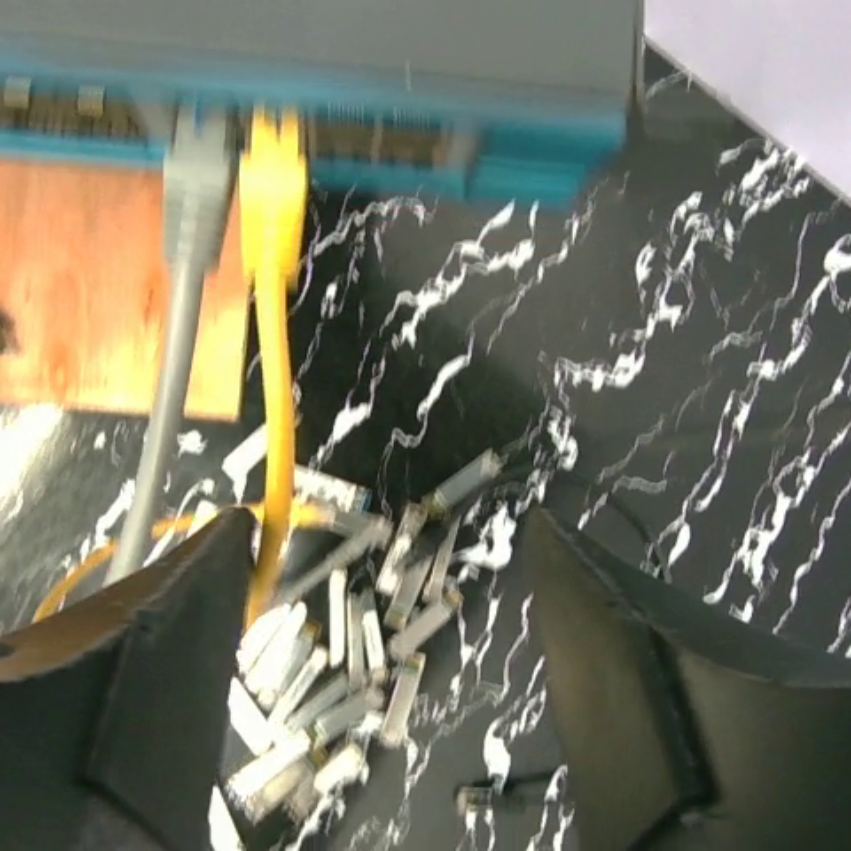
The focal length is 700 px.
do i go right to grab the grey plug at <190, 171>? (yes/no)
no

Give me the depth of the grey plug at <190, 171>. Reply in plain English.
About 13.6 centimetres from the camera.

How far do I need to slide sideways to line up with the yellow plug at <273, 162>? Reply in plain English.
2.2 centimetres to the left to line up with the yellow plug at <273, 162>.

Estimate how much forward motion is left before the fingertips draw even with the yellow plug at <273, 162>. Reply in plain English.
Still 4.8 centimetres.

